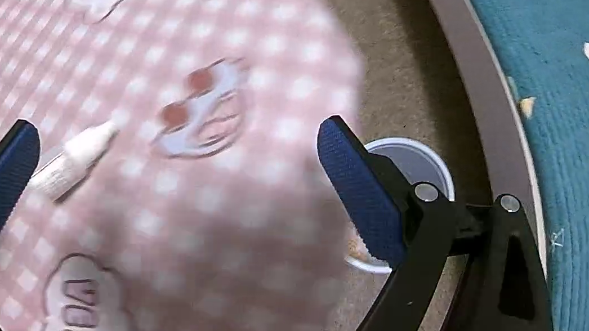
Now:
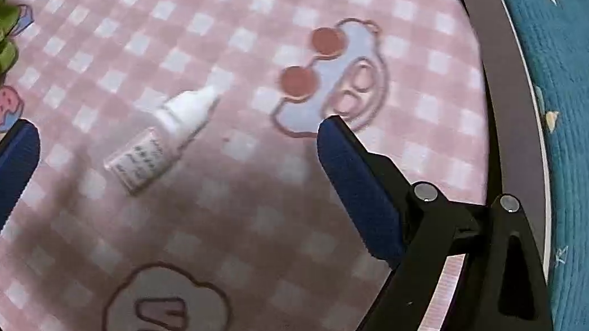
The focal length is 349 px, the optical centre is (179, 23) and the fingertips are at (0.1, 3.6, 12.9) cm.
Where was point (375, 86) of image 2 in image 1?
[240, 113]
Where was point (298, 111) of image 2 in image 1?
[173, 138]
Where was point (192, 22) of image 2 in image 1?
[103, 74]
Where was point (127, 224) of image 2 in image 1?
[56, 225]
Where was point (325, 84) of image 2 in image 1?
[195, 116]
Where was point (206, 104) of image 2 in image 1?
[104, 136]
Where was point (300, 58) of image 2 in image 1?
[178, 96]
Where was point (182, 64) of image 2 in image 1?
[94, 107]
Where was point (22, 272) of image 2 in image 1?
out of view
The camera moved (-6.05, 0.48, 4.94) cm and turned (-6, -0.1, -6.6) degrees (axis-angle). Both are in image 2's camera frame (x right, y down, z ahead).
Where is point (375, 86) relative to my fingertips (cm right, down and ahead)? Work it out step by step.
Same point in image 1: (240, 113)
Lens distortion: too large to triangulate
Depth: about 13.6 cm
Right of the camera: about 8.8 cm
Down from the camera: about 2.8 cm
From the fingertips = (right, down, depth) - fingertips = (8.8, 2.8, 13.6) - (0.1, 3.6, 12.9) = (8.7, -0.8, 0.7) cm
Would the fingertips close on that exact spot? no
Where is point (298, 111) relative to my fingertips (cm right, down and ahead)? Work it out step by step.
Same point in image 1: (173, 138)
Lens distortion: small
With the camera's turn undone = (173, 138) rotated by (6, 0.1, 6.6) degrees = (163, 97)
Parallax in x = 163 - 298 = -135 px
Pixels from centre = 163 - 179 = -16 px
Depth = (focal length * move right - pixels from centre * move ahead) / parallax = (349 * (-6.05) - (-16) * 4.94) / (-135) = (-2111.45 - (-79.04)) / (-135) = -2032.41 / (-135) = 15.1 cm
Right of the camera: about 5.5 cm
Down from the camera: about 4.0 cm
From the fingertips = (right, down, depth) - fingertips = (5.5, 4.0, 15.1) - (0.1, 3.6, 12.9) = (5.4, 0.4, 2.2) cm
Would the fingertips close on that exact spot? no
